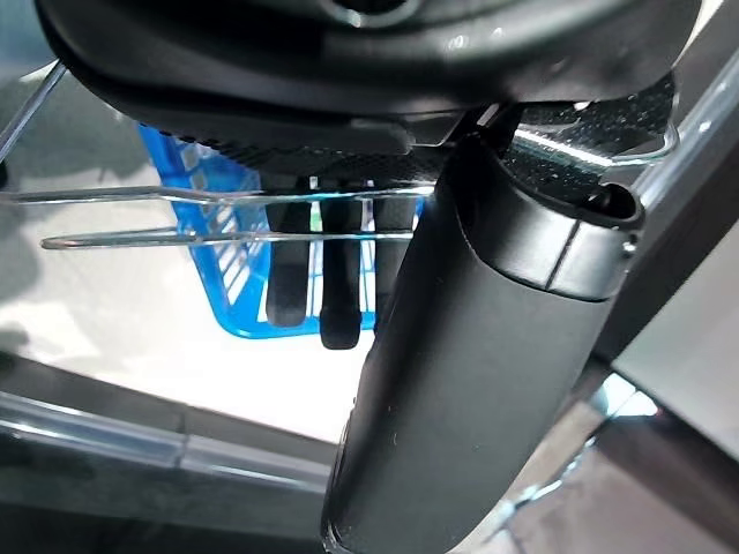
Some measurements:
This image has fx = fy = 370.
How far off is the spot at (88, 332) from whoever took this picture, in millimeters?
662
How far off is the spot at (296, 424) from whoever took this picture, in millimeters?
911
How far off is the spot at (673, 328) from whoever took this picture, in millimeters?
864
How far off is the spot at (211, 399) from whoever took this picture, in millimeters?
803
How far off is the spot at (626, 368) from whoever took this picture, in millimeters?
910
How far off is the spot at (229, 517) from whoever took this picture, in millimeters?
751
